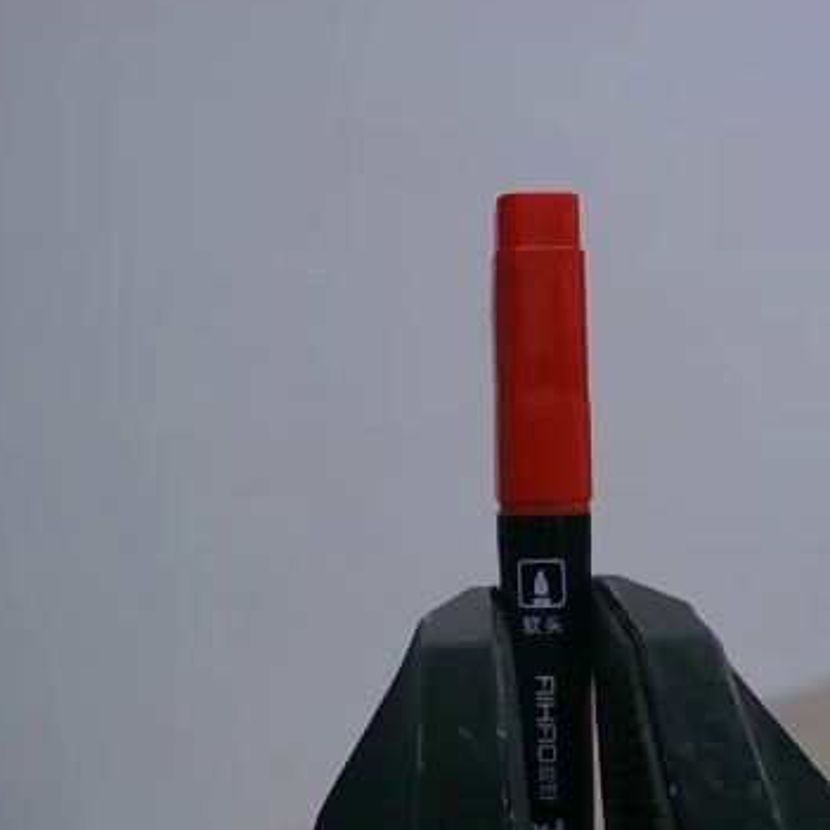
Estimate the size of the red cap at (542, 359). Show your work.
True size ≈ 3.4 cm
Endpoints: (539, 194), (545, 513)
Apparent size = √((545 − 539)² + (513 − 194)²) = 319 px
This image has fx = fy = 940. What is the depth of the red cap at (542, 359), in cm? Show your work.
Distance = focal length × true size / apparent size = 940 × 3.4 / 319 = 10.0 cm
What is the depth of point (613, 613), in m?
0.092
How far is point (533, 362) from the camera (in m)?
0.098
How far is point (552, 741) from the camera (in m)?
0.096
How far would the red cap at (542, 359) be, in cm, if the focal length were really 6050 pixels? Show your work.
Distance = focal length × true size / apparent size = 6050 × 3.4 / 319 = 64.5 cm
